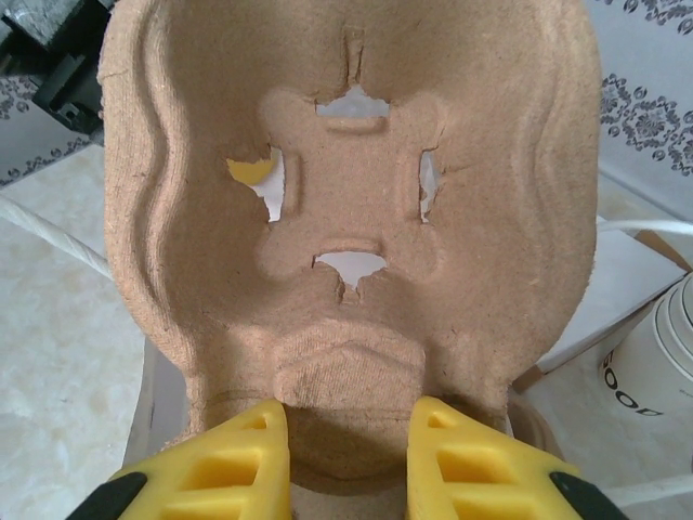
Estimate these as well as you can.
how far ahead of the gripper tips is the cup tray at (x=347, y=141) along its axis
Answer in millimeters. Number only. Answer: 62
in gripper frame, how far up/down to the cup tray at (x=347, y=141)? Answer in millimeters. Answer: up by 50
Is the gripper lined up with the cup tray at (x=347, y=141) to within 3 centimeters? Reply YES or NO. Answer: NO
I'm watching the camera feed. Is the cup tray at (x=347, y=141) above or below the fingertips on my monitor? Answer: above
